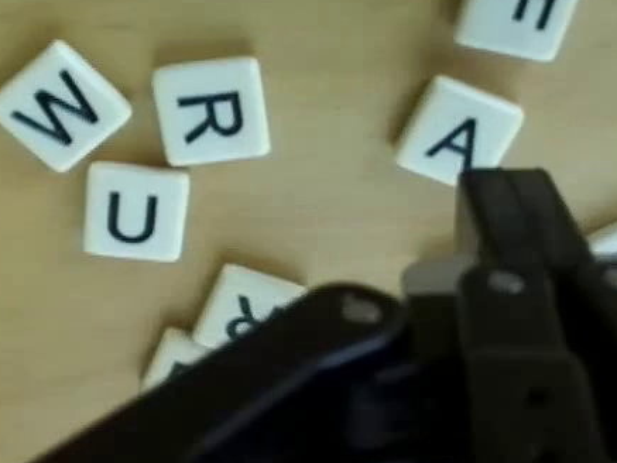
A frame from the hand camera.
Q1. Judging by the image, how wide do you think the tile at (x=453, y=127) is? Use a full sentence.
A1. To fit around the tile at (x=453, y=127), the fingers should spread 1.9 centimeters.

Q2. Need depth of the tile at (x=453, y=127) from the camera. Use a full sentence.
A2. The tile at (x=453, y=127) lies at roughly 18.9 centimeters from the camera.

